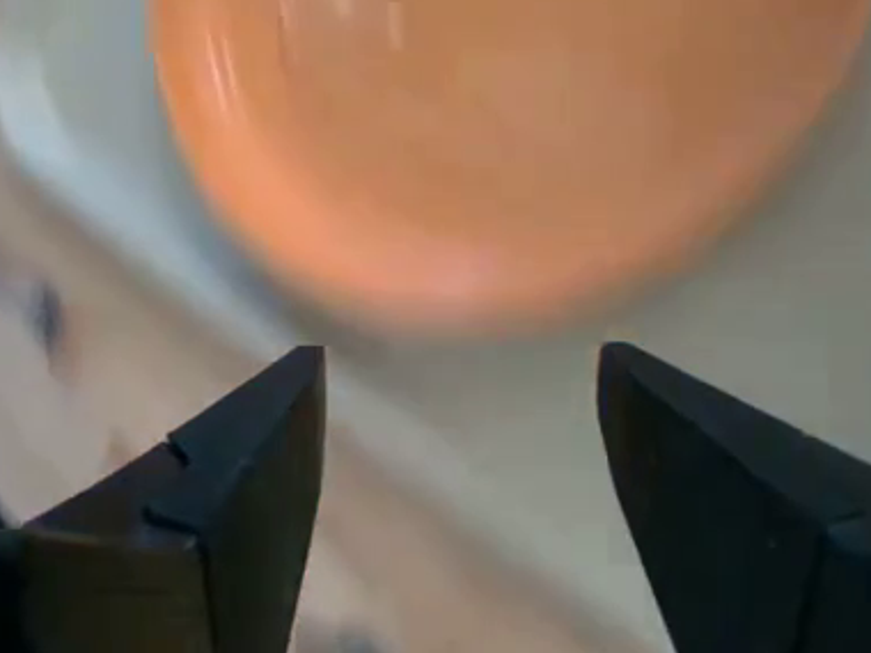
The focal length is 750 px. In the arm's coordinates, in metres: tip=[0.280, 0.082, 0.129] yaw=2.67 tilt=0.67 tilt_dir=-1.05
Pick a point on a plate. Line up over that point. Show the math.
Plate: pixel (526, 63)
Going straight down, the gripper lands at: (685, 305)
Gap right in the picture ≈ -0.048 m
Gap up in the picture ≈ 0.077 m
Picture right, in the arm's axes = (cos(yaw), sin(yaw)) = (cos(2.67), sin(2.67)) = (-0.891, 0.454)
Picture up, in the arm's axes = (-sin(yaw), cos(yaw)) = (-0.454, -0.891)
Move = gap right · picture right + gap up · picture up = -0.048 · (-0.891, 0.454) + 0.077 · (-0.454, -0.891) = (0.008, -0.090) m
Goal = tip + move = (0.280, 0.082) + (0.008, -0.090) = (0.288, -0.008) m
Distance to move = √(0.008² + (-0.090)²) = 0.090 m
Lined up before the move (within 0.02 m)? 0.090 ≥ 0.02, so no
